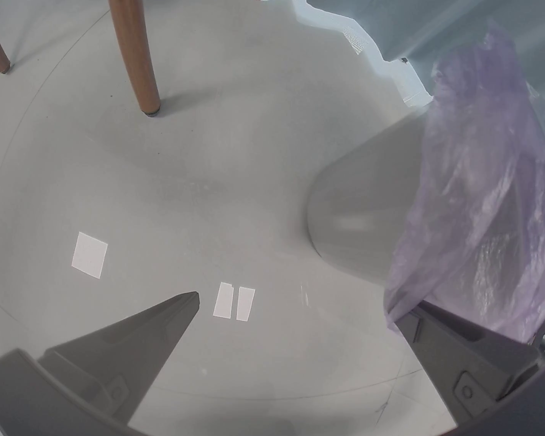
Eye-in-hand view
Prompt: What is the Euclidean distance between the point at 200,36 and the point at 308,376, in cm?
Response: ~56.8 cm.

Prompt: What is the Euclidean distance between the point at 289,354 and the point at 319,41, in cm?
Response: ~57.5 cm.

Prompt: What is the Euclidean distance between the point at 335,104 and the point at 280,140, in cm?
Response: ~14.1 cm.

Prompt: Please compare the point at 289,354 and the point at 335,104 and say which is nearer to the camera.
Response: The point at 289,354.

Prompt: Which is closer to where the photo was taken from, the point at 200,36 or the point at 319,41?
Response: The point at 200,36.

